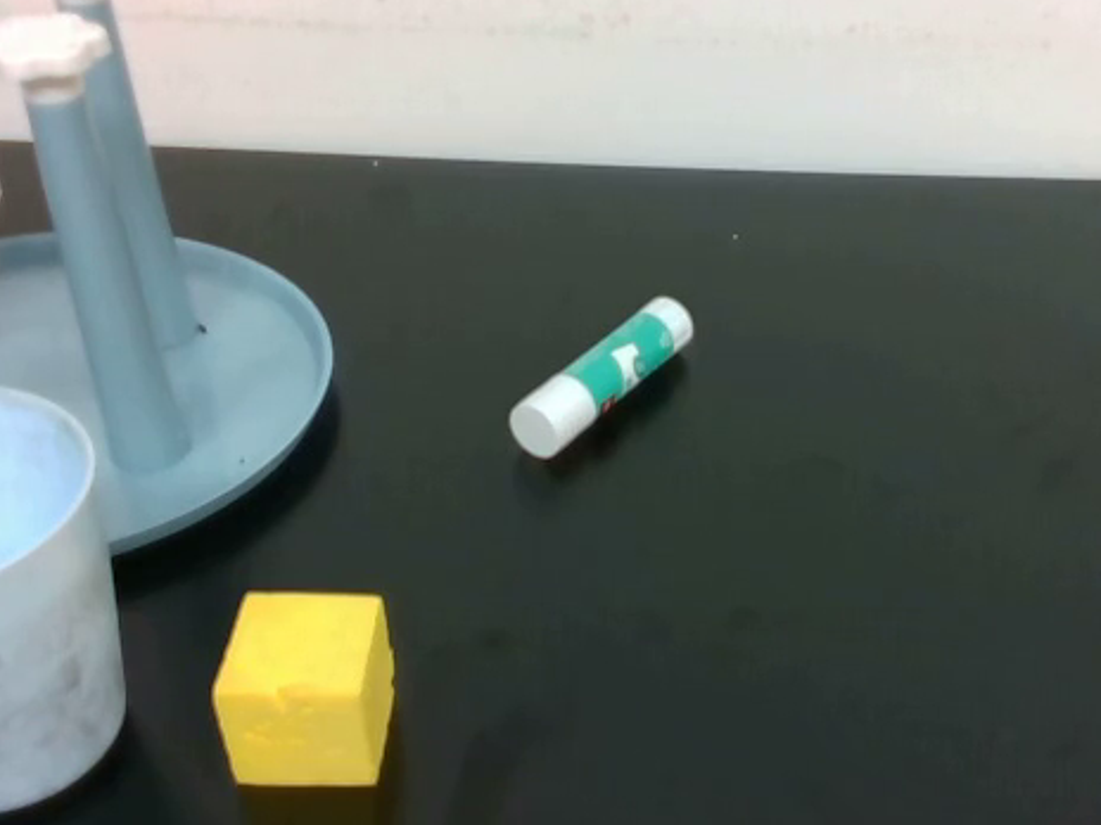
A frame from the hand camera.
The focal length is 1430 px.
If the cup were nudged toward the picture's centre line, which way would it travel, right or left?
A: left
B: right
B
If one sentence says the cup is not left of centre and another says the cup is not right of centre, which sentence is correct, the first or the second?
A: the first
B: the second
B
